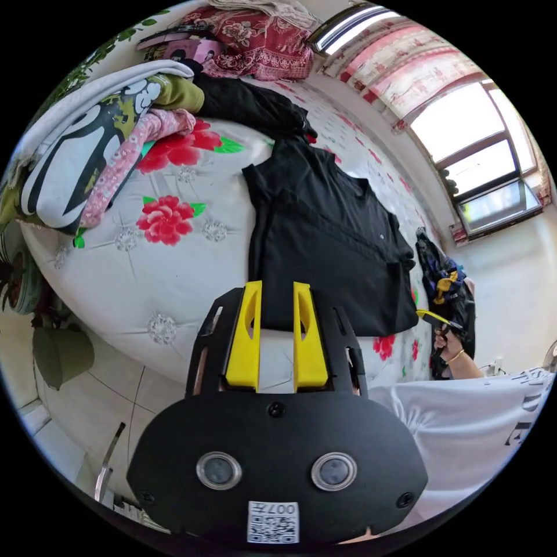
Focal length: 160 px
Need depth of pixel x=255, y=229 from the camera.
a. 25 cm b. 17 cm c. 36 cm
a
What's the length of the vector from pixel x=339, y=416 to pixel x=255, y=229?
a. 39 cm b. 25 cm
b
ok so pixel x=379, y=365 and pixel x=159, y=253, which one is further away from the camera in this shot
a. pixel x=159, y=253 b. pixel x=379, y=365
b
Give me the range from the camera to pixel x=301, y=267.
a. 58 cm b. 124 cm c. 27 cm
c
